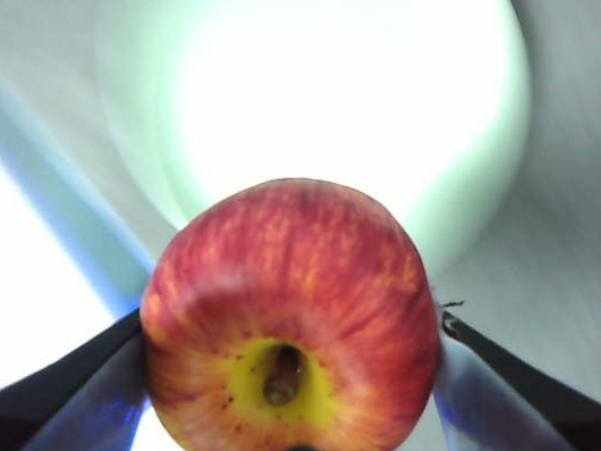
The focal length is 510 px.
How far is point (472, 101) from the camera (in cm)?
24.2
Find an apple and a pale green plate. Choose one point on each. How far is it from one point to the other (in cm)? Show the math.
Apple: at (291, 330), depth ~ 9.9 cm
Pale green plate: at (320, 97), depth ~ 27.1 cm
Difference across the image ~ 8.7 cm
Depth difference = 27.1 - 9.9 = 17.2 cm
Straight-line distance = sqrt(difference across the image**2 + depth difference**2) = sqrt(8.7**2 + 17.2**2) = 19.3 cm
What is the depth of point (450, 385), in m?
0.111
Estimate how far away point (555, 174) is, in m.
0.244
